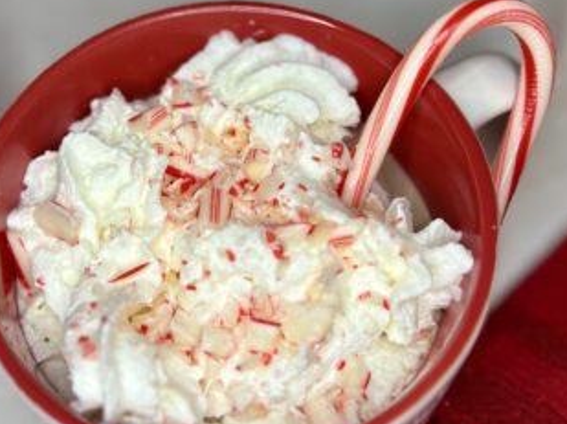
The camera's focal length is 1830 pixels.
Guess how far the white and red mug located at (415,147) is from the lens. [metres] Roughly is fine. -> 0.38 m.
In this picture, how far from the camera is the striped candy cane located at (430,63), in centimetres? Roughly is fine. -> 36 cm.
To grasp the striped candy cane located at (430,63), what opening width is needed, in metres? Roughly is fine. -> 0.03 m.
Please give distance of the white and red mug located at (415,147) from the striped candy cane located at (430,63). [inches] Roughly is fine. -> 1 in.
